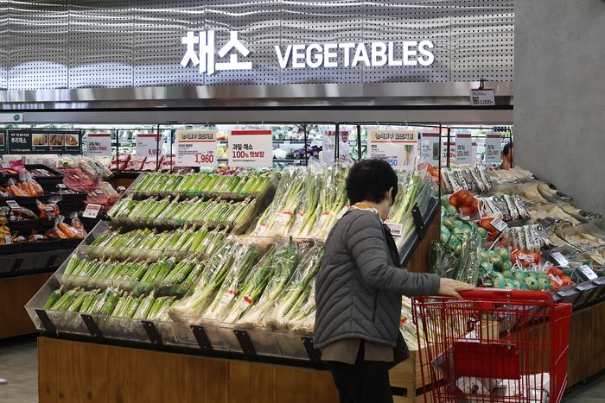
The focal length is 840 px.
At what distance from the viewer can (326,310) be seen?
3.14m

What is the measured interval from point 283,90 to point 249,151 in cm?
542

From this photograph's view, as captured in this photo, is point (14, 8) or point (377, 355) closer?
point (377, 355)

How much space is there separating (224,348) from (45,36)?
9498mm

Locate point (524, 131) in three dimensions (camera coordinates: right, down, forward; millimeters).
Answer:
(2140, -676, 8062)

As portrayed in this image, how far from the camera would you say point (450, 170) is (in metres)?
6.55

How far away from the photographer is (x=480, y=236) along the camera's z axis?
16.6ft

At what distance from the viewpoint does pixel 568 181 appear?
774cm

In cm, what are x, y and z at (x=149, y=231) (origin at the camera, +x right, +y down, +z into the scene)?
(-92, 18, 504)

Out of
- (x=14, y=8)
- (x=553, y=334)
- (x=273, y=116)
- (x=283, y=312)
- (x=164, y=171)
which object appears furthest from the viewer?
(x=14, y=8)

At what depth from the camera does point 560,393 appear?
9.41 feet

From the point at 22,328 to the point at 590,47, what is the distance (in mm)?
5613

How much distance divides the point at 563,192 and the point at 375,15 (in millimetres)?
3764

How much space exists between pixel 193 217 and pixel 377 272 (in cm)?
218

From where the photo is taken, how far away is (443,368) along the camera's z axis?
2.86 meters

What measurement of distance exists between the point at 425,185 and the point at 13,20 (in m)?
9.85

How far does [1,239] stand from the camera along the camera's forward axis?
687 centimetres

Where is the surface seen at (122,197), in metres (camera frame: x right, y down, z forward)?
(-1.16, -0.03, 5.39)

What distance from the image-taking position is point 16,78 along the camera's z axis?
12.6m

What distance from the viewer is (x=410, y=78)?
1009cm

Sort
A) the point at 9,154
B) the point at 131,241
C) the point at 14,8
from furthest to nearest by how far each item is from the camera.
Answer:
the point at 14,8 > the point at 9,154 > the point at 131,241

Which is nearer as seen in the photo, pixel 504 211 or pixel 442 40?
pixel 504 211

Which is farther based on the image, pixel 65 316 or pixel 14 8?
pixel 14 8
